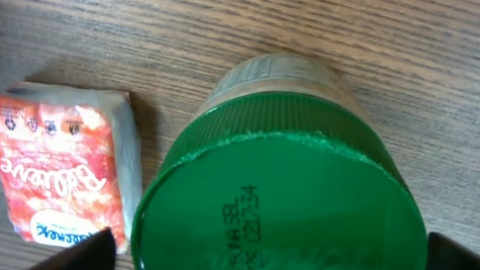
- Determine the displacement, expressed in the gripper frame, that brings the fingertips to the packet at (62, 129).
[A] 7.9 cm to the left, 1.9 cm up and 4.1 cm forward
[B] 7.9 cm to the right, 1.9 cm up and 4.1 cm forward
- A
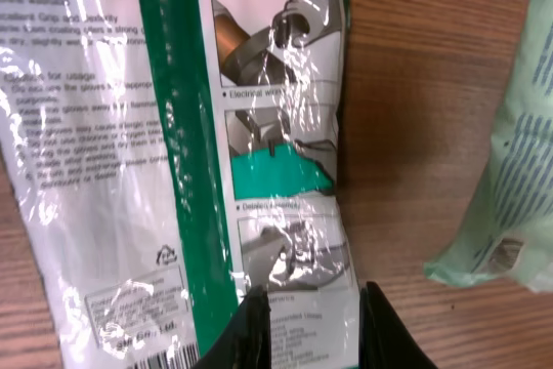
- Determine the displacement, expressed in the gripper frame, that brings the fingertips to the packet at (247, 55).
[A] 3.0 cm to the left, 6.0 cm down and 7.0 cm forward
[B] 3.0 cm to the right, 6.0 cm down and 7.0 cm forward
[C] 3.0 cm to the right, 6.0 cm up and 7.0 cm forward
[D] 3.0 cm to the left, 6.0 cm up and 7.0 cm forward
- D
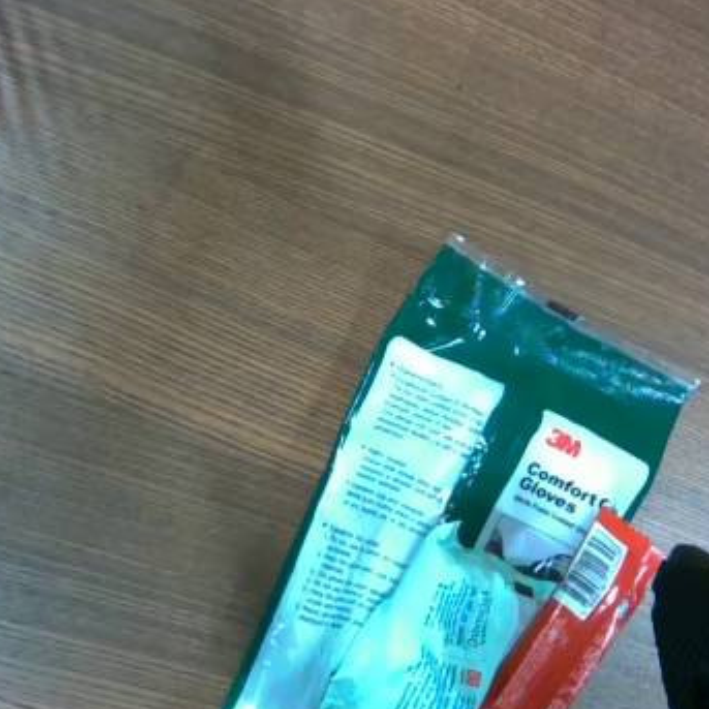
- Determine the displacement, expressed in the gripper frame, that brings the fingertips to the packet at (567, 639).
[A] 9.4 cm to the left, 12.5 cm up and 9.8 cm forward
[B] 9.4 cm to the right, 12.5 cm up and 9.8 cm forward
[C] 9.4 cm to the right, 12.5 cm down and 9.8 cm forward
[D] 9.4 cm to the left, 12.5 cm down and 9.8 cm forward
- C
